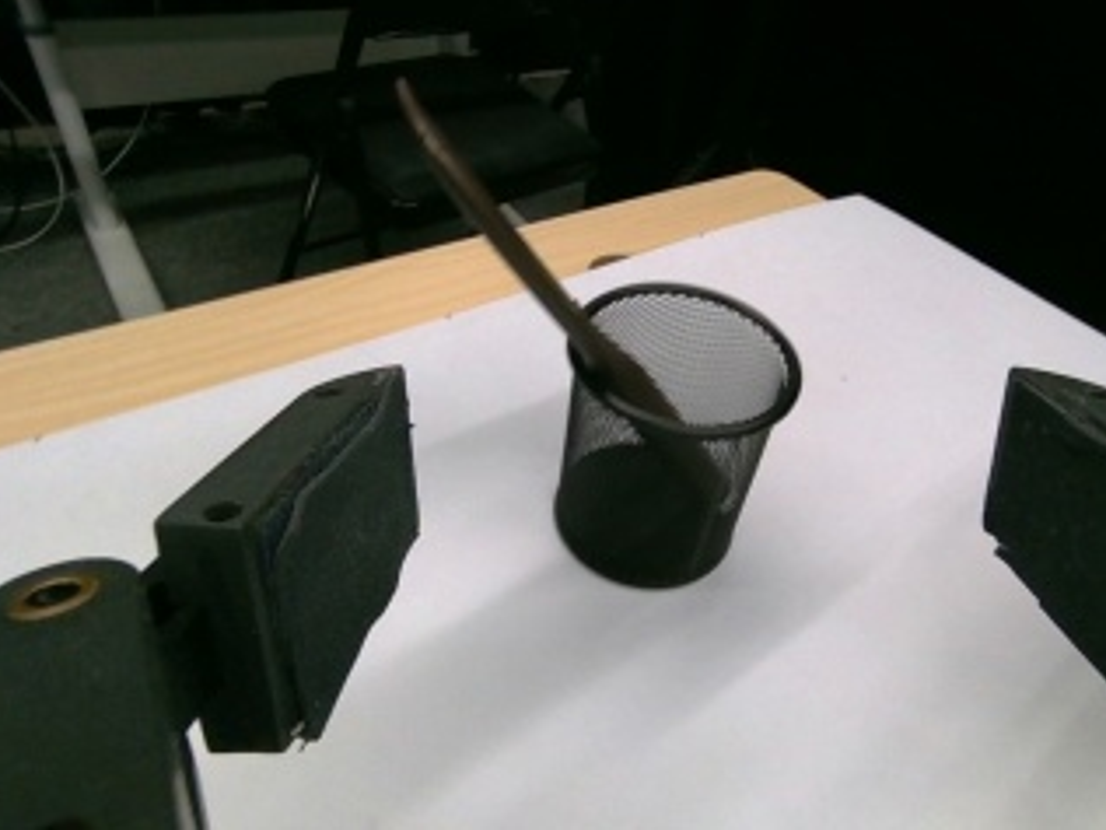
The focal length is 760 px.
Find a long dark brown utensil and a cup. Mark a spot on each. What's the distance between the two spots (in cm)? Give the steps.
Long dark brown utensil: at (610, 365), depth ≈ 26.3 cm
Cup: at (656, 471), depth ≈ 27.8 cm
Offset across the image ≈ 4.1 cm
Depth offset = 27.8 - 26.3 = 1.5 cm
Straight-line distance = sqrt(offset across the image^2 + depth offset^2) = sqrt(4.1^2 + 1.5^2) = 4.4 cm
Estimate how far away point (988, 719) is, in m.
0.307
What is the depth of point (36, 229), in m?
1.471
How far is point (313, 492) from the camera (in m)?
0.076
